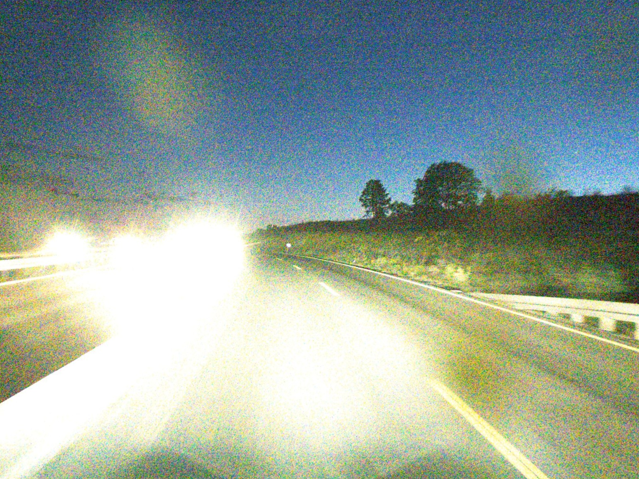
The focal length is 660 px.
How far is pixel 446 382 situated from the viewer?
7.51m

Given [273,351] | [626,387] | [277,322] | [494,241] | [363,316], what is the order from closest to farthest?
1. [626,387]
2. [273,351]
3. [277,322]
4. [363,316]
5. [494,241]

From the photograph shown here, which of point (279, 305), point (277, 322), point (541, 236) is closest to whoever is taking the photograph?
point (277, 322)

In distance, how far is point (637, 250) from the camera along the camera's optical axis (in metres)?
26.6

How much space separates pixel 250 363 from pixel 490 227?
4159 cm

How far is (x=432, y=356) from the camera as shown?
9.22 metres

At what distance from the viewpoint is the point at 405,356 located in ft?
30.6

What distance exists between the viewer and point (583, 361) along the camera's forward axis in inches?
361

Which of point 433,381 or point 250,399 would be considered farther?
point 433,381

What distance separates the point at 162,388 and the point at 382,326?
6400 millimetres

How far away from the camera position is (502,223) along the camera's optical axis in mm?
48264

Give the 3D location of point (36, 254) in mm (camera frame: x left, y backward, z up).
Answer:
(10495, -24280, -532)

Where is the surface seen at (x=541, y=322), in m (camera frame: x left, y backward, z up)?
(-4.59, -13.87, -1.64)

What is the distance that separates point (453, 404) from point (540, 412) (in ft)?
2.61

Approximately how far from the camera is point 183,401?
6.37m

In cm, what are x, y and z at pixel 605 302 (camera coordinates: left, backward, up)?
(-666, -1567, -140)

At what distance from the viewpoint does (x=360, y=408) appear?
6208 millimetres

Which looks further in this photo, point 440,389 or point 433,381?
point 433,381

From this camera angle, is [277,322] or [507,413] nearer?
[507,413]

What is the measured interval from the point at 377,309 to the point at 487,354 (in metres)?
6.30

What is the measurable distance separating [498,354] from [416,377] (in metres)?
2.15

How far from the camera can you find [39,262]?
23.9 metres

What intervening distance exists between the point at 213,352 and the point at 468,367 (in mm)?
3441
